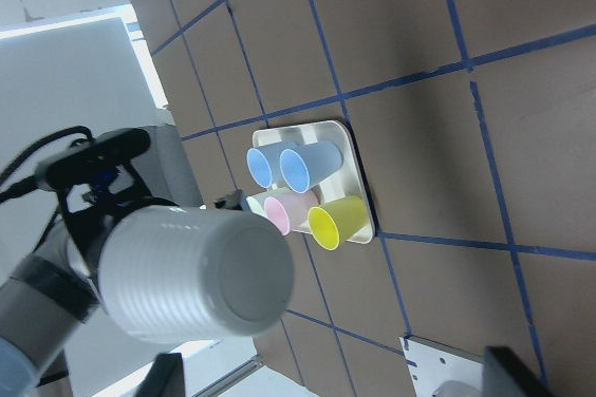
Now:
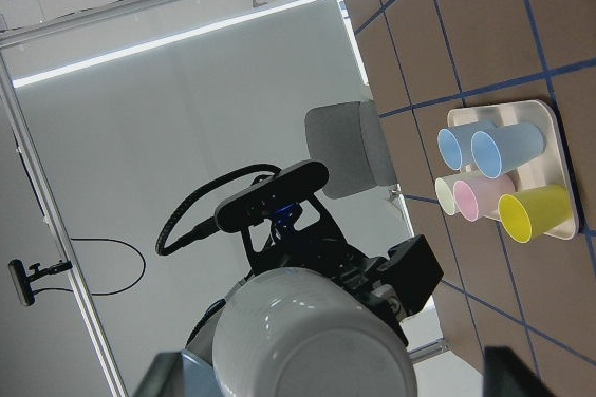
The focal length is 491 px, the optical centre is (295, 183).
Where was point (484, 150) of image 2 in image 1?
[292, 167]
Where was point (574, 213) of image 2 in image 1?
[370, 219]
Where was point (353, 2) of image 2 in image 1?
[148, 23]
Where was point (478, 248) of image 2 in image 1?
hidden
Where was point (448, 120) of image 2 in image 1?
[253, 141]
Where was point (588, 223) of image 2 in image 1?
[381, 227]
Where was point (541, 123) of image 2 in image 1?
[338, 140]
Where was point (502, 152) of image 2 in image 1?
[309, 168]
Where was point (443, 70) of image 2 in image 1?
[245, 93]
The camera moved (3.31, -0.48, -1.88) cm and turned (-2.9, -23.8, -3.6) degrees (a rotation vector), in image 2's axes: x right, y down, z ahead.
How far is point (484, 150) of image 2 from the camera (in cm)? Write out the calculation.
Match in image 1: (292, 167)
Lens distortion: small
Corrected for the turn = (292, 167) rotated by (2.9, 23.8, 3.6) degrees = (510, 146)
Shift in x = 510 - 484 = 26 px
Pixels from centre = 510 - 295 = 215 px
Depth = (focal length * move right - pixels from centre * move ahead) / shift = (491 * 3.31 - 215 * (-1.88)) / 26 = (1625.21 - (-404.2)) / 26 = 2029.41 / 26 = 78.1 cm
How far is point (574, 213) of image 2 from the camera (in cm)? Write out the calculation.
Match in image 1: (370, 219)
Lens distortion: small
Corrected for the turn = (370, 219) rotated by (2.9, 23.8, 3.6) degrees = (605, 210)
Shift in x = 605 - 574 = 31 px
Pixels from centre = 605 - 295 = 310 px
Depth = (focal length * move right - pixels from centre * move ahead) / shift = (491 * 3.31 - 310 * (-1.88)) / 31 = (1625.21 - (-582.8)) / 31 = 2208.01 / 31 = 71.2 cm
